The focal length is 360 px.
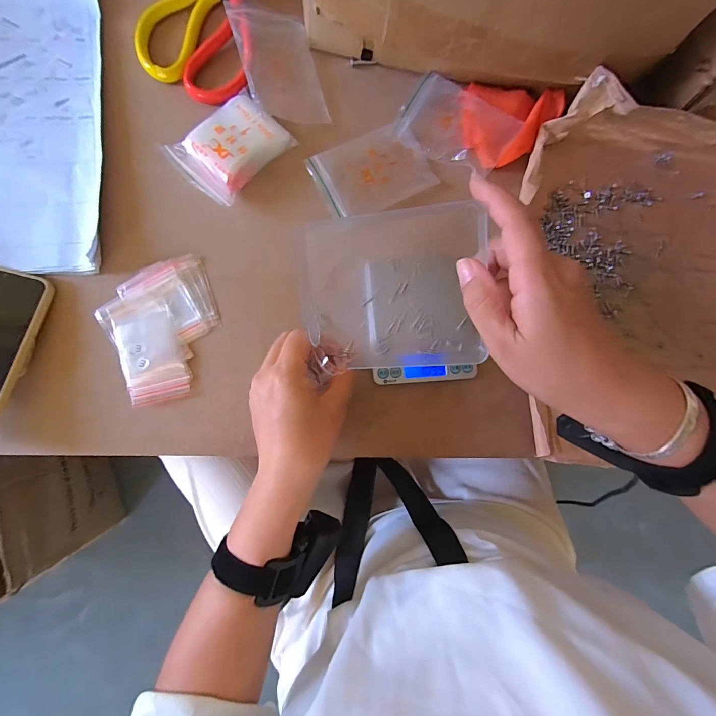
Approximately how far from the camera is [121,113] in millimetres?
345

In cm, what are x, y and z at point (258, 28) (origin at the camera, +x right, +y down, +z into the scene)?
(-9.9, -32.8, 36.1)

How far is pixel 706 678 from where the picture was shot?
0.700ft

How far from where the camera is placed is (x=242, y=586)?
0.901 ft

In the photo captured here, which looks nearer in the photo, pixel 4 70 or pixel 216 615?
pixel 216 615

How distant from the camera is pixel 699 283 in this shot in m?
0.400

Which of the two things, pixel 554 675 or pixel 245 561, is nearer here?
pixel 554 675

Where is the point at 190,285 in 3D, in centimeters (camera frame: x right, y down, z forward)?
(-16.0, -7.0, 35.0)

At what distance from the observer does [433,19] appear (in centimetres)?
30.5

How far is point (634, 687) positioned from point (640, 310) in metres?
0.352

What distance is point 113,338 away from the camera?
34.0 cm

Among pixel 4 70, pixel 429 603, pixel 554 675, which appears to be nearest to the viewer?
pixel 554 675

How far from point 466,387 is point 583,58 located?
324 mm

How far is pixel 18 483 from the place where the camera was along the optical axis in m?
0.683

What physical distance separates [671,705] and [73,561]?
1269 millimetres

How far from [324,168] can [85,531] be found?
0.955m

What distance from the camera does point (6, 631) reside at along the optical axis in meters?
0.971

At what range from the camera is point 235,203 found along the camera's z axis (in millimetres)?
359

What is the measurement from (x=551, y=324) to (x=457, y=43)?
285mm

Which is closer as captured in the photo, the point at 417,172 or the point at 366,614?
the point at 366,614

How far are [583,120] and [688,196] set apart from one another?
0.555 feet

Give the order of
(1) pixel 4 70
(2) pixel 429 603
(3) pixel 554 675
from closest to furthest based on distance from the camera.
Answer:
(3) pixel 554 675
(2) pixel 429 603
(1) pixel 4 70

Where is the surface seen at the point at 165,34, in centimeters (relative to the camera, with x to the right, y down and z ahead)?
(-18.9, -31.7, 35.7)
